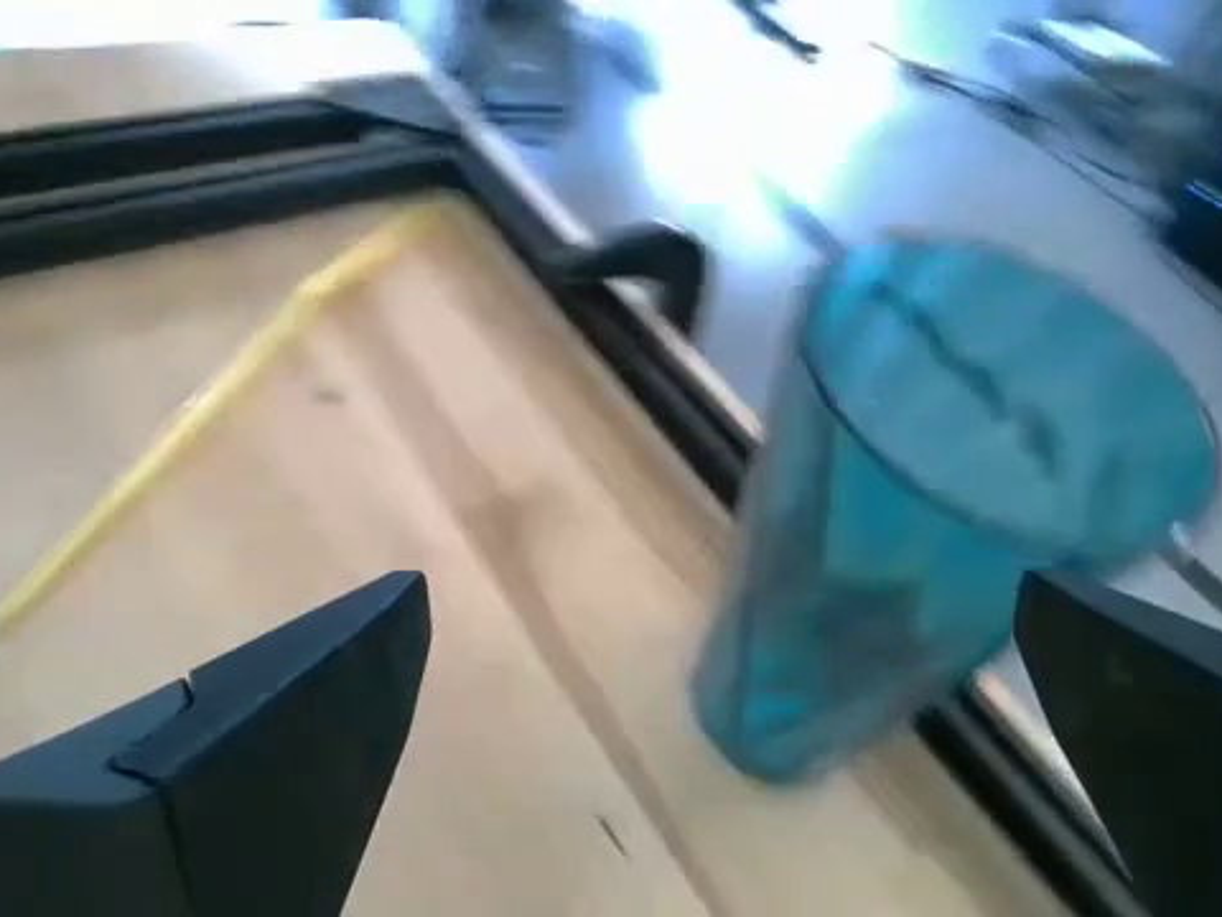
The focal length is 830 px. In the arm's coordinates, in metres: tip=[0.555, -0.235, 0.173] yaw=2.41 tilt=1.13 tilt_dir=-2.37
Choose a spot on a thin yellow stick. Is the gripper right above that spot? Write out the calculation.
Thin yellow stick: at (169, 452)
Where the gripper would land: below the picture
Error right in the picture ≈ -0.169 m
Error up in the picture ≈ 0.146 m
Picture right, in the arm's axes = (cos(yaw), sin(yaw)) = (cos(2.41), sin(2.41)) = (-0.744, 0.668)
Picture up, in the arm's axes = (-sin(yaw), cos(yaw)) = (-0.668, -0.744)
Move = error right × picture right + error up × picture up = -0.169 × (-0.744, 0.668) + 0.146 × (-0.668, -0.744) = (0.028, -0.222) m
Target = tip + move = (0.555, -0.235) + (0.028, -0.222) = (0.583, -0.457) m
Distance to move = √(0.028² + (-0.222)²) = 0.224 m
Lined up (within 0.02 m)? 0.224 ≥ 0.02, so no
